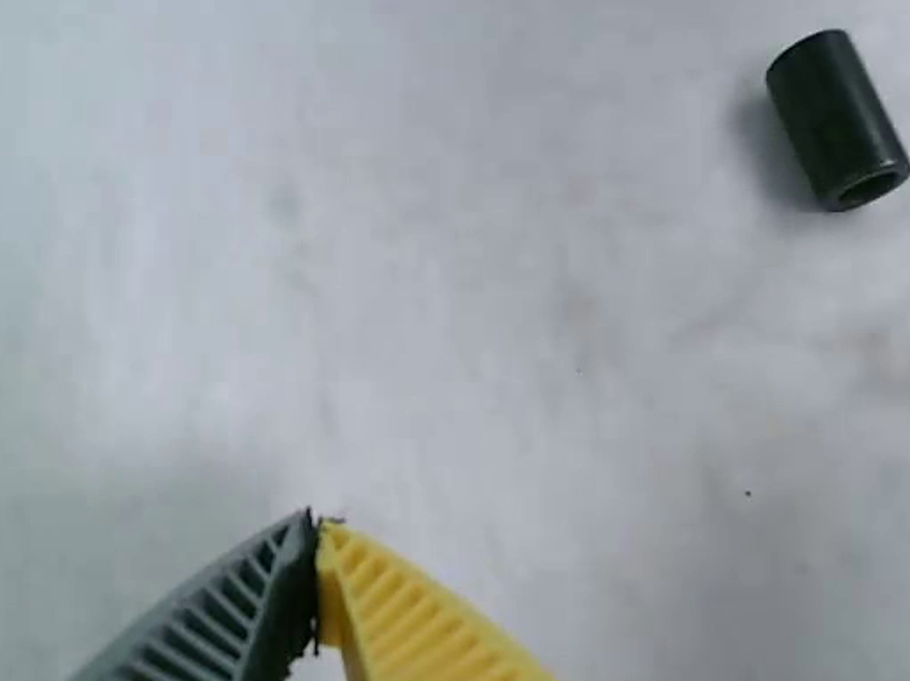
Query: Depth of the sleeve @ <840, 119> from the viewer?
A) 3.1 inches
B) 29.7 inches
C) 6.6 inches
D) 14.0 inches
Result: C
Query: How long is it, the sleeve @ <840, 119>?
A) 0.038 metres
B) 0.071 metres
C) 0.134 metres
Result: A
